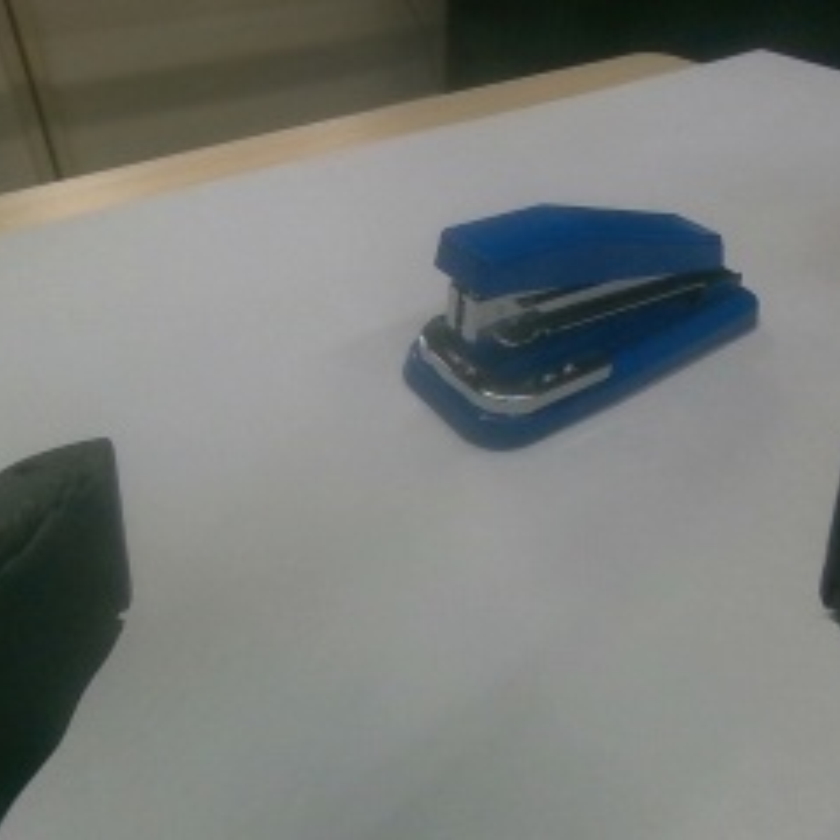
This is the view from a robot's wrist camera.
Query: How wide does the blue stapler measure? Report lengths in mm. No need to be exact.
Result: 69 millimetres
